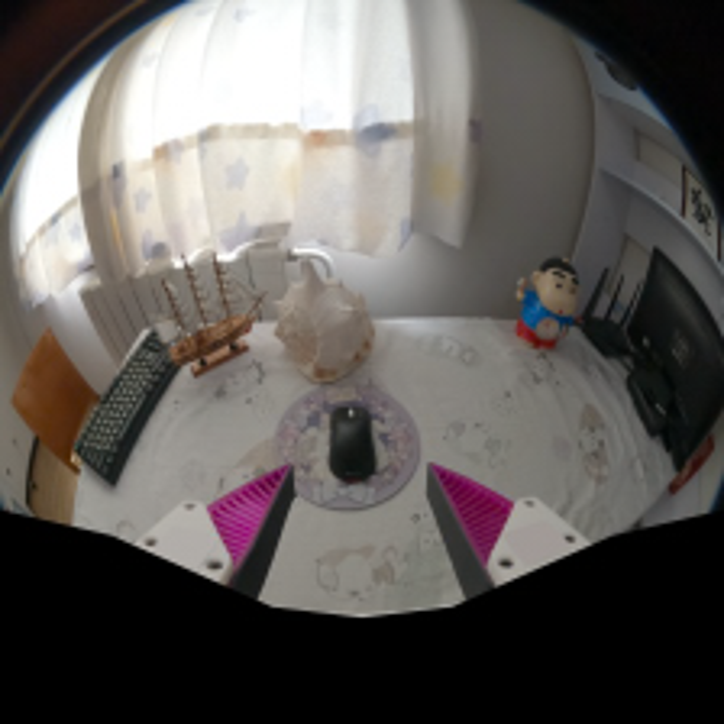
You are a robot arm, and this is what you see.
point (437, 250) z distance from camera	76 centimetres.
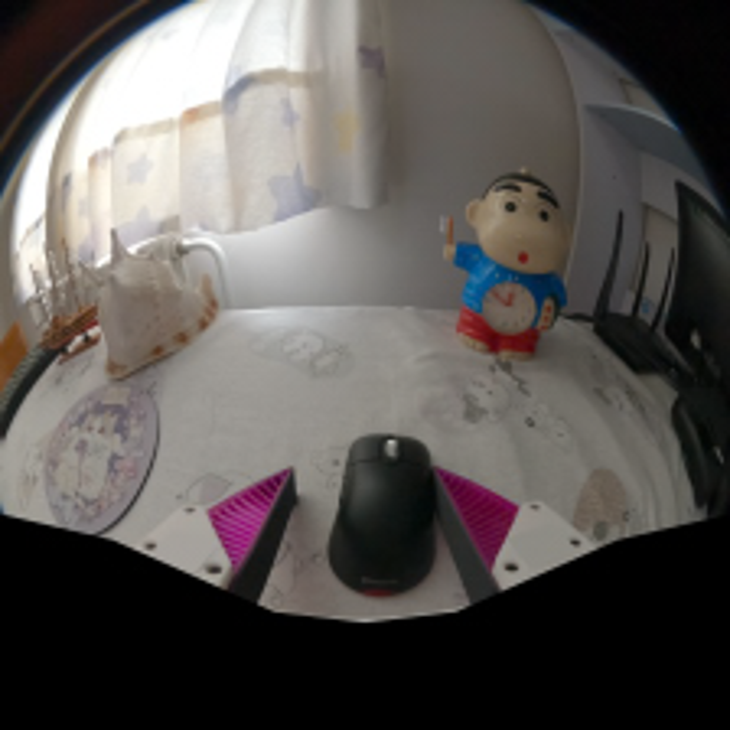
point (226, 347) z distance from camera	34 centimetres.
